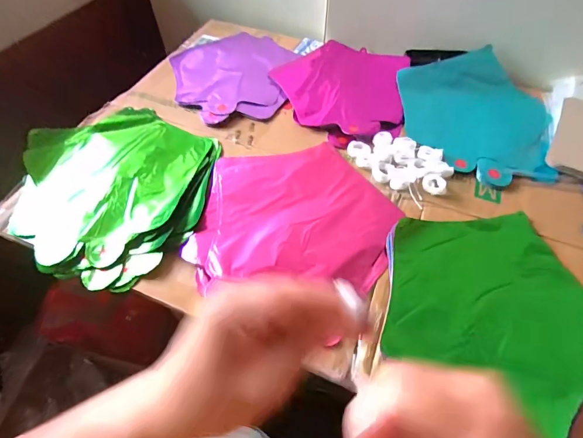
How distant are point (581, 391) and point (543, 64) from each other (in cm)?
55.2

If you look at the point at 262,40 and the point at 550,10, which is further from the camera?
the point at 262,40

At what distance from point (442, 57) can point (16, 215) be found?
0.715m

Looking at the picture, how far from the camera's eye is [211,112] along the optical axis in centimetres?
55.3

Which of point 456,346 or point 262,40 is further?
point 262,40

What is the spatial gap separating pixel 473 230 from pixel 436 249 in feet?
0.170

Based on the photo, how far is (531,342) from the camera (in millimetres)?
344

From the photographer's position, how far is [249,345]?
172 millimetres

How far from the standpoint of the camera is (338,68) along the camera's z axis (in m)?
0.627

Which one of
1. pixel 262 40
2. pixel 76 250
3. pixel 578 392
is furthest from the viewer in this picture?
pixel 262 40

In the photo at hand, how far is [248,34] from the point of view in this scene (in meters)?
0.715

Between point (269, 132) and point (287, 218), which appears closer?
point (287, 218)

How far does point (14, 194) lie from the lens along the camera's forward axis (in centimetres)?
47.0

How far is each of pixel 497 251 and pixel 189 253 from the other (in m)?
0.356

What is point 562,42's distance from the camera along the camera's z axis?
0.581 metres

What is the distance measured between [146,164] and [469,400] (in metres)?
0.468

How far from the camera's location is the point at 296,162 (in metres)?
0.487

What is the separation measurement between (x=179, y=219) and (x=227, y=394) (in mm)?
290

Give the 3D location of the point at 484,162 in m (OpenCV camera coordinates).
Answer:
(0.269, -0.079, 0.483)

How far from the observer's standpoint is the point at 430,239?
0.409m

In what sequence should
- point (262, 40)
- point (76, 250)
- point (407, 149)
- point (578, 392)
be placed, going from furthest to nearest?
point (262, 40)
point (407, 149)
point (76, 250)
point (578, 392)

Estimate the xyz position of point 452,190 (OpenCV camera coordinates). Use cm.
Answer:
(21.5, -3.8, 46.3)

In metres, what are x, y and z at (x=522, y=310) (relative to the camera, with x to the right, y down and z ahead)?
(0.242, 0.096, 0.364)
